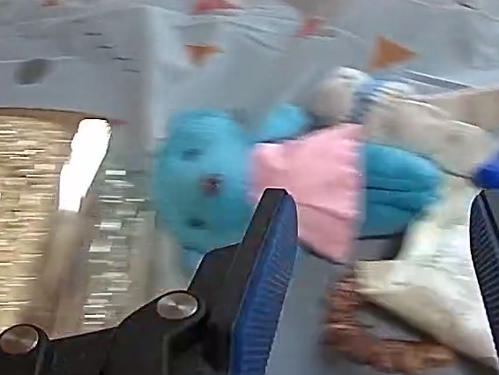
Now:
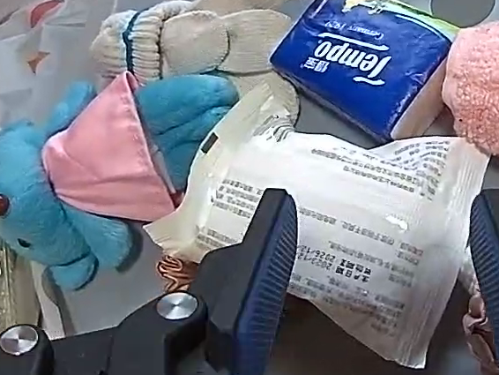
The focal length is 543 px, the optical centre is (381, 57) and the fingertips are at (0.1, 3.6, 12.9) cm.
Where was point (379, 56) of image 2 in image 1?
out of view
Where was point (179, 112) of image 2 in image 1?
[403, 181]
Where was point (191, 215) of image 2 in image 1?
[399, 268]
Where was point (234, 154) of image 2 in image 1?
[442, 233]
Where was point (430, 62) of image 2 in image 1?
out of view
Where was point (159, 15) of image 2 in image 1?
[393, 91]
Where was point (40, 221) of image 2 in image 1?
[238, 214]
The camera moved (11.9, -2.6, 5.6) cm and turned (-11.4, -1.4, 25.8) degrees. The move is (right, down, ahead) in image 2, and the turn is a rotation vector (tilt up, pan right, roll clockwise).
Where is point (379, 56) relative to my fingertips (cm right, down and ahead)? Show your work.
In image 1: out of view, so can't triangulate
Depth by eye ≈ 21.8 cm
Right of the camera = (x - centre x) × depth / focal length = (379 - 381) × 21.8 / 543 = -0.1 cm
Down from the camera = (y - centre y) × depth / focal length = (56 - 57) × 21.8 / 543 = 0.0 cm
From the fingertips = (right, down, depth) - fingertips = (-0.1, 0.0, 21.8) - (0.1, 3.6, 12.9) = (-0.2, -3.6, 8.9) cm
Between the fingers? no
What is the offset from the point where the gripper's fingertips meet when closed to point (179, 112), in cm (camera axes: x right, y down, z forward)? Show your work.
In image 1: (403, 181)
Lens distortion: significant, but it mostly cancels in the depth
Corrected for the turn = (403, 181) rotated by (11.4, 1.4, -25.8) degrees = (442, 50)
Shift in x = 442 - 179 = 263 px
Pixels from centre = 442 - 381 = 61 px
Depth = (focal length × move right - pixels from centre × move ahead) / shift = (543 × 11.9 - 61 × 5.6) / 263 = (6461.7 - 341.6) / 263 = 6120.1 / 263 = 23.3 cm
Right of the camera ≈ -9.1 cm
Down from the camera ≈ 2.5 cm
From the fingertips = (right, down, depth) - fingertips = (-9.1, 2.5, 23.3) - (0.1, 3.6, 12.9) = (-9.2, -1.1, 10.4) cm
Between the fingers? no
